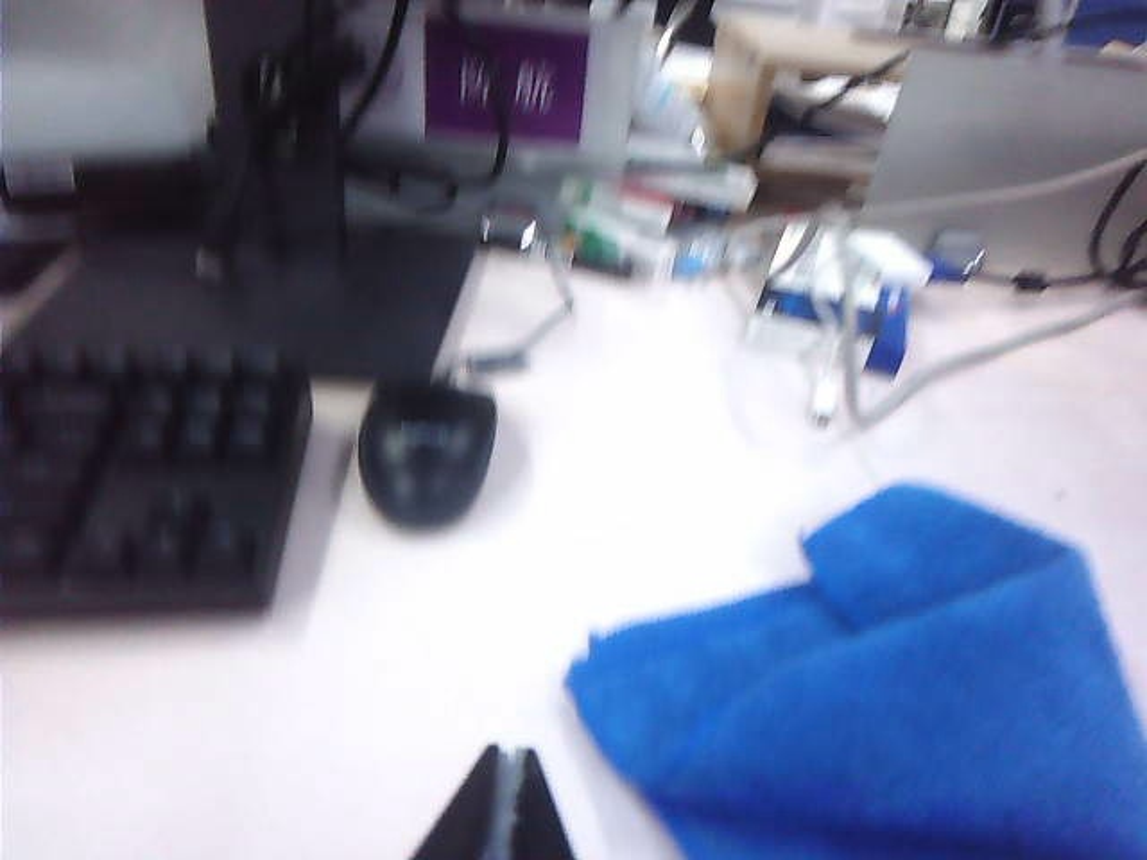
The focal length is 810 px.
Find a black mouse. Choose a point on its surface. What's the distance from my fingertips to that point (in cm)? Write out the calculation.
Where the fingertips would meet: at (509, 758), depth ≈ 9.5 cm
Black mouse: at (427, 434), depth ≈ 35.6 cm
Ahead = object depth - fingertip depth = 35.6 - 9.5 = 26.1 cm
Right of the fingertips ≈ -6.1 cm
Down from the fingertips ≈ -3.7 cm
Straight-line distance = √(ahead² + right² + down²) = √(26.1² + (-6.1)² + (-3.7)²) = 27.1 cm
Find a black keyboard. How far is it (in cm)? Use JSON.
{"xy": [149, 464], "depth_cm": 32.6}
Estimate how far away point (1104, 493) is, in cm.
43.3
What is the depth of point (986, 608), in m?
0.269
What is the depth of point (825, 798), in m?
0.242
